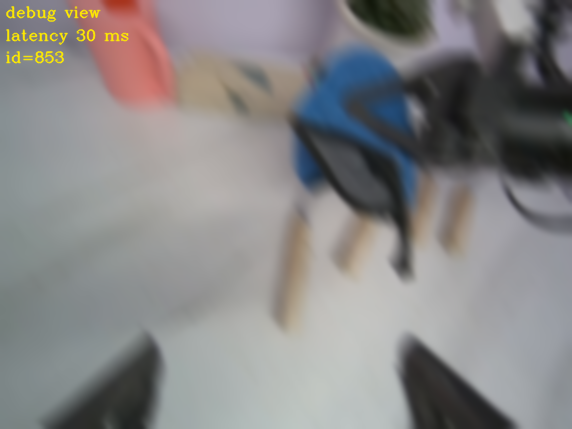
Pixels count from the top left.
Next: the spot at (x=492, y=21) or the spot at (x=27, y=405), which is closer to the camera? The spot at (x=492, y=21).
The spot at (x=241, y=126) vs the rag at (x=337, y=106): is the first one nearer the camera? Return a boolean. False
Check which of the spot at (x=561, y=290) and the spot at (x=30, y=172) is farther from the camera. The spot at (x=561, y=290).
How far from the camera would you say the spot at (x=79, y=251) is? 11.2 inches.
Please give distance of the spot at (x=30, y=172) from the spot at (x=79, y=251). 5.0 inches.
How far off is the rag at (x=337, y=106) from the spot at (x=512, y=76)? 4.3 inches.
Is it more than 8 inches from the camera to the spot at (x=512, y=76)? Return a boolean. False
